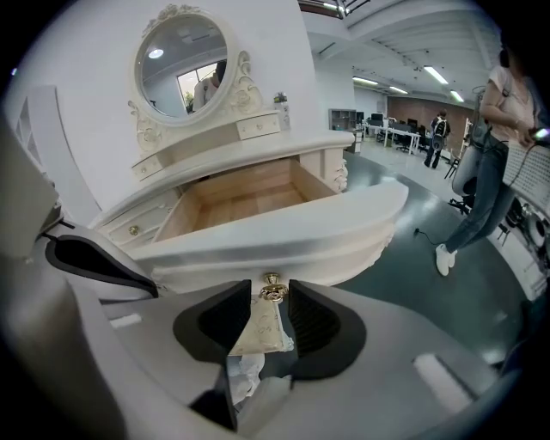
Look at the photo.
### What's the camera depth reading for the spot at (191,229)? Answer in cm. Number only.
29.1

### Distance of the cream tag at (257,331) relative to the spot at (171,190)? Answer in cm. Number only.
43.5

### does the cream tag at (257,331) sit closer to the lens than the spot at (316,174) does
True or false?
False.

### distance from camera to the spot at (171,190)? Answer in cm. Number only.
28.6

